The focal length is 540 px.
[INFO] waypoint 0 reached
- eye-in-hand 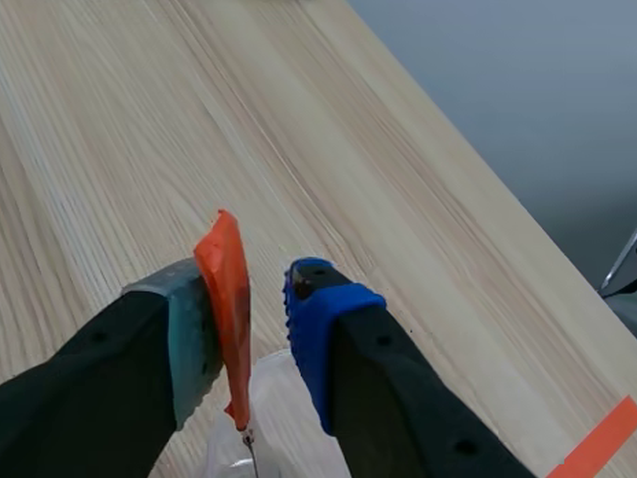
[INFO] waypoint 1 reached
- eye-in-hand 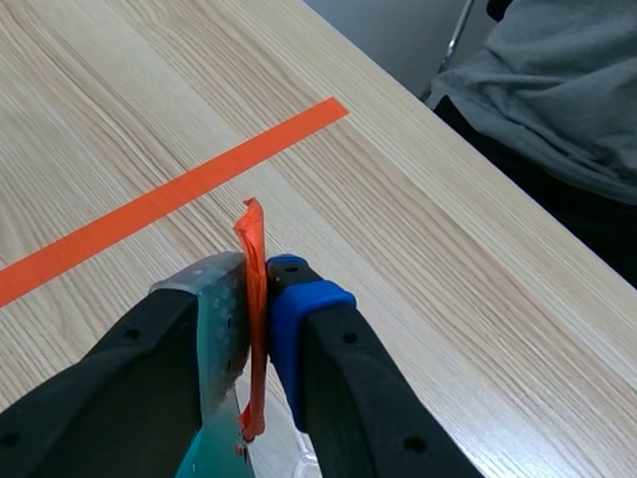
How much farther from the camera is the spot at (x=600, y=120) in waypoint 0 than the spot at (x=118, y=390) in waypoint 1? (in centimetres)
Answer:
71.8 cm.
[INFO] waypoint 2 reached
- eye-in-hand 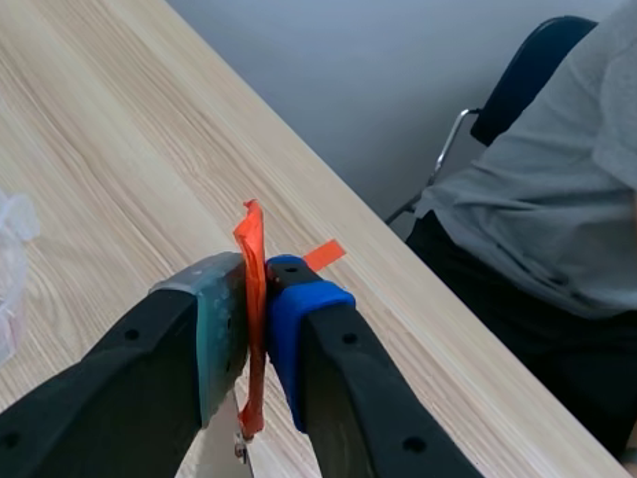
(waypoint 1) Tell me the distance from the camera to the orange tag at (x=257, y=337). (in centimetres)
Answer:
Approx. 12.4 cm.
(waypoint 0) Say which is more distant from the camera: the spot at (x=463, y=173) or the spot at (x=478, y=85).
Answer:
The spot at (x=478, y=85).
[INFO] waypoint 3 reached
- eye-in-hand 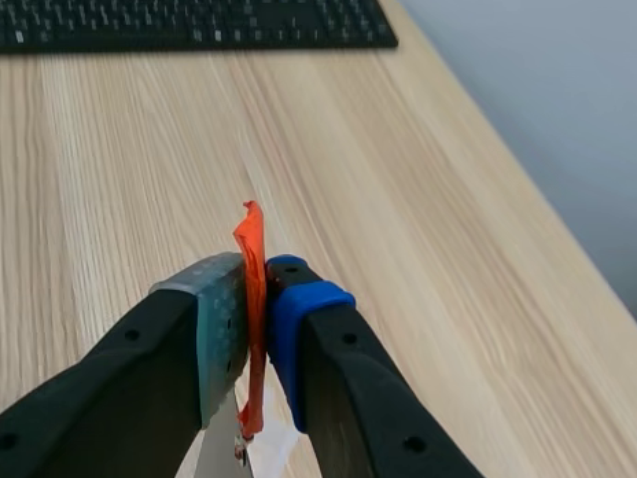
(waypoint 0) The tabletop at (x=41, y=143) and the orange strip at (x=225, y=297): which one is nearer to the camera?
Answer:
The orange strip.
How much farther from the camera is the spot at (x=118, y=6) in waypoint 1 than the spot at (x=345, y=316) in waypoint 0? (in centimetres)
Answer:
32.6 cm.
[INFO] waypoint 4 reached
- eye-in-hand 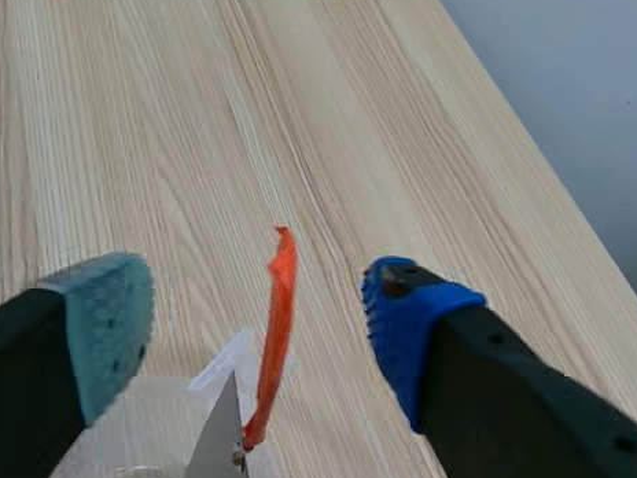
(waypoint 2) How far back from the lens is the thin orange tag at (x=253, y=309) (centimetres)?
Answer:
Approx. 12.2 cm.
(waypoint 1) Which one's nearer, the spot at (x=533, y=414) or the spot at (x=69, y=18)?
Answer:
The spot at (x=533, y=414).
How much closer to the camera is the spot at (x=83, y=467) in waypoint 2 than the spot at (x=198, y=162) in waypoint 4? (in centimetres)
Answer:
29.6 cm.
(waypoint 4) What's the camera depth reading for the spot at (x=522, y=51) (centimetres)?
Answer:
Approx. 66.6 cm.
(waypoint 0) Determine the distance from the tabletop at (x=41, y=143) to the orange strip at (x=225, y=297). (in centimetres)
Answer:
Approx. 26.8 cm.
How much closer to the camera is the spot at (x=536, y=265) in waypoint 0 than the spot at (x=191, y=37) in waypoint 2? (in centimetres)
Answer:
19.7 cm.
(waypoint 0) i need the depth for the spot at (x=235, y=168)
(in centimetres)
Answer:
Approx. 38.0 cm.
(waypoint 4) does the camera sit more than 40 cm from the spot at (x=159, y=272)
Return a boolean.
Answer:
False
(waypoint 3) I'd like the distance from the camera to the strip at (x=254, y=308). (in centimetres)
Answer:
Approx. 12.2 cm.
